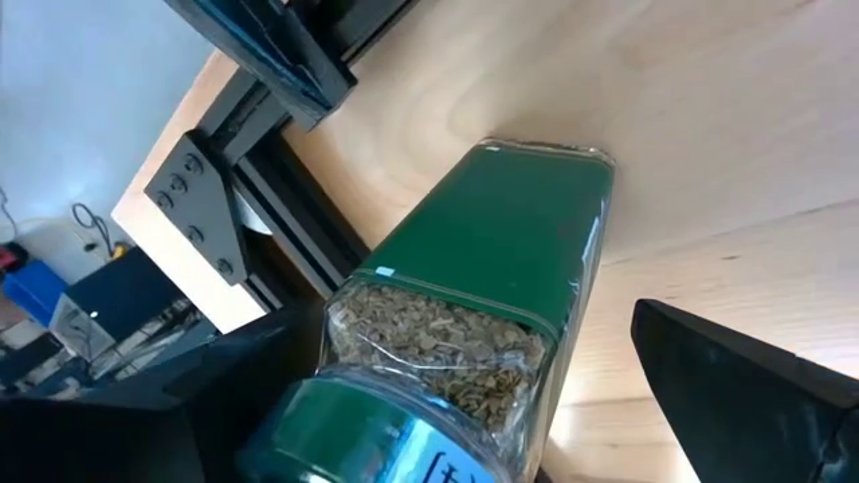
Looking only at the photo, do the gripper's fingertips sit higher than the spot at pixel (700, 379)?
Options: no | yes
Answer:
yes
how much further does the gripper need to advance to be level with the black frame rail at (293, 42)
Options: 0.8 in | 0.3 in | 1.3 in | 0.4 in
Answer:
1.3 in
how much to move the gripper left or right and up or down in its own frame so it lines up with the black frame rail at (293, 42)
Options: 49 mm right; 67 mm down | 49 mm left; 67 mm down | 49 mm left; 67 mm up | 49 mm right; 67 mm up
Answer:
49 mm left; 67 mm up
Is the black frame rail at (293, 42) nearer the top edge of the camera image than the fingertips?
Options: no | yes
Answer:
yes
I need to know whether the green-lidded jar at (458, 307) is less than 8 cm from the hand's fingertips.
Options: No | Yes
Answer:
Yes
